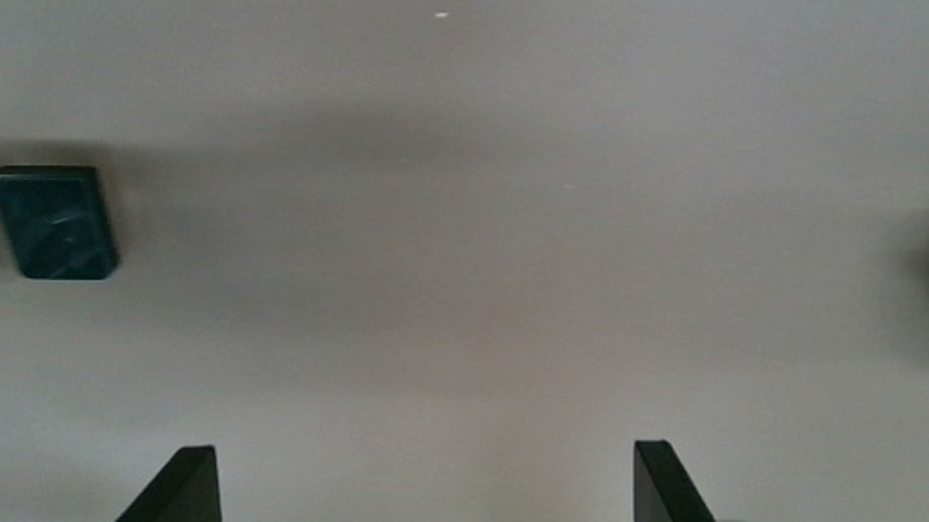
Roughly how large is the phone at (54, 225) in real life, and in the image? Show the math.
Physical size ≈ 8.5 cm
Edges: (39, 166), (69, 278)
Size in the image = √((69 - 39)² + (278 - 166)²) = 116 px
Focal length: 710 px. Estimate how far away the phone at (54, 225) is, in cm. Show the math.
Distance from the camera = focal length × physical size / size in the image = 710 × 8.5 / 116 = 52.0 cm
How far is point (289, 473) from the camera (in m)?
0.597
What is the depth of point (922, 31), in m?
0.407
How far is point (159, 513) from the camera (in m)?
0.121
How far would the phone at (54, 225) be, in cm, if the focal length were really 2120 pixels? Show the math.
Distance from the camera = focal length × physical size / size in the image = 2120 × 8.5 / 116 = 155.3 cm
